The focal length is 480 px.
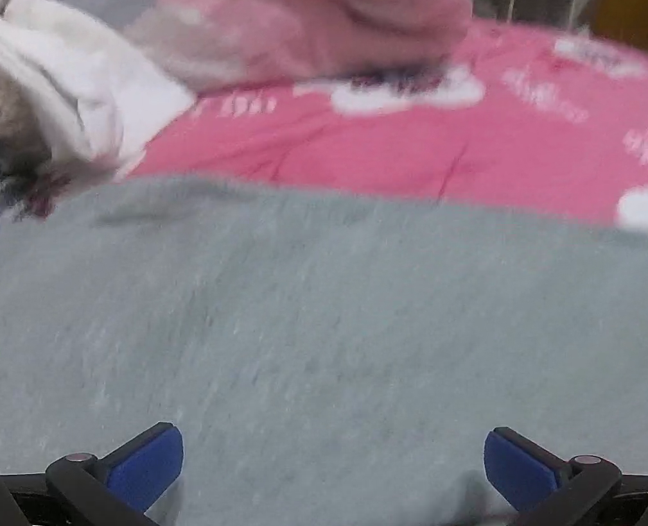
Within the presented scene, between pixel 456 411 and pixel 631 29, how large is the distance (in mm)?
2258

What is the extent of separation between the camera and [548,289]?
9.97 inches

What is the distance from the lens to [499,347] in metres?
0.22

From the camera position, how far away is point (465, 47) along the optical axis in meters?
0.69

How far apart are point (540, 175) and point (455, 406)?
0.843 ft

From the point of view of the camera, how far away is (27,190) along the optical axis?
0.35m

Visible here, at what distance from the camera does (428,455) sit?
16.5 centimetres

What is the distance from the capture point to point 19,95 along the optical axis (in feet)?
0.99

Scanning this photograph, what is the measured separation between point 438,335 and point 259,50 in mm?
388

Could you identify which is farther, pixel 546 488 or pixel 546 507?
pixel 546 488

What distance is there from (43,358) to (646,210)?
440 millimetres

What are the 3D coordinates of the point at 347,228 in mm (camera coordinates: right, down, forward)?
(13, -20, 282)

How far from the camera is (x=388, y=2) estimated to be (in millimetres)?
470

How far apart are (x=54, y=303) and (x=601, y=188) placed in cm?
41.0

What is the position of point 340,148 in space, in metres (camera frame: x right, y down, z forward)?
(0.013, -0.094, 0.388)

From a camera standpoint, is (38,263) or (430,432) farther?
(38,263)

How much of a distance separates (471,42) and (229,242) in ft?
2.14

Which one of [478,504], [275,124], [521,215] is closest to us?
[478,504]

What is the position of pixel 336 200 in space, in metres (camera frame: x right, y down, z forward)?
(0.008, -0.040, 0.304)

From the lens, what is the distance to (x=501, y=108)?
0.48 metres

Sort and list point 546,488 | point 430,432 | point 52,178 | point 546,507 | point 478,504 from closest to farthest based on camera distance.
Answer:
point 546,507
point 546,488
point 478,504
point 430,432
point 52,178

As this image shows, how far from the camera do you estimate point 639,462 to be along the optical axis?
6.32 inches

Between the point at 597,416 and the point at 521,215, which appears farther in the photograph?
the point at 521,215
